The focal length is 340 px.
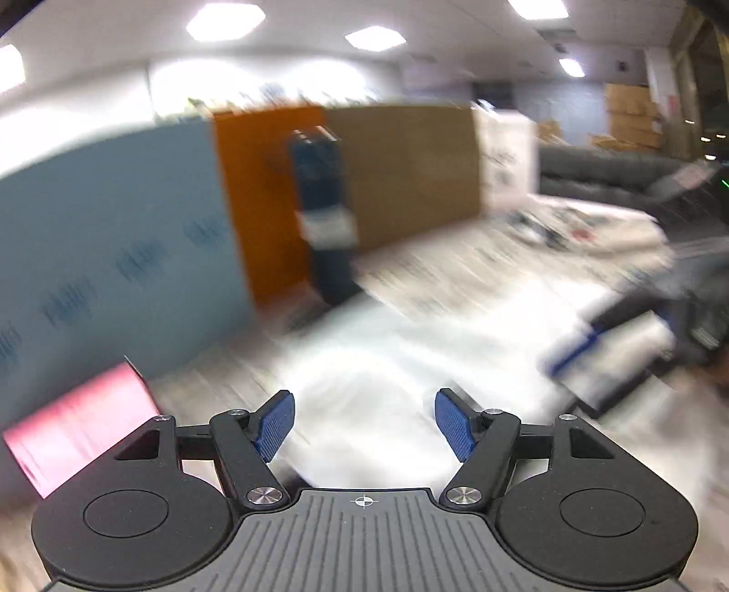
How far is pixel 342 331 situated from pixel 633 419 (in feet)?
0.882

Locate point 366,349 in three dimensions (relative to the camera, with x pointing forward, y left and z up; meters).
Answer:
(0.285, 0.001, -0.030)

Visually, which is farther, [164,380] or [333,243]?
[333,243]

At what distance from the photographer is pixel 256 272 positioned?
0.441m

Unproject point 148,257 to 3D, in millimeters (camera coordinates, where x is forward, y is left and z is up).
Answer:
(273, 208, 53)

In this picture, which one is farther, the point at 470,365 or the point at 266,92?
the point at 266,92

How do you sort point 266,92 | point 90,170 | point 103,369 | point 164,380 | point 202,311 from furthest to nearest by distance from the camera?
point 266,92, point 202,311, point 164,380, point 103,369, point 90,170

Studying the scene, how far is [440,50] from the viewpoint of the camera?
13.134ft

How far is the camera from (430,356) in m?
0.265

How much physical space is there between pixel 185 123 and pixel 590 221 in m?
0.698

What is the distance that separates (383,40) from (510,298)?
495.9 centimetres

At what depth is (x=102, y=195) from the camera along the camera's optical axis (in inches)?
8.60

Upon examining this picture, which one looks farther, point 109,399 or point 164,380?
point 164,380

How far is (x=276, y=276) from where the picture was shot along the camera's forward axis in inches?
18.28

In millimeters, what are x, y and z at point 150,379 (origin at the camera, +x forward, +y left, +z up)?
(283, 215, -66)

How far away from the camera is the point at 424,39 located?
3.546 m

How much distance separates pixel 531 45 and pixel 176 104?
4.808m

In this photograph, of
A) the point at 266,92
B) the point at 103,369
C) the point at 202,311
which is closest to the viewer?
the point at 103,369

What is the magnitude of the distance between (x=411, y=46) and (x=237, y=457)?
549.6cm

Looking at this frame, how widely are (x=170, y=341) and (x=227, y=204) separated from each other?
0.167 metres

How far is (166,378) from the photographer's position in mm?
299

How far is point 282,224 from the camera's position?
453 millimetres

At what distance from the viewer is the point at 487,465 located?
0.227ft
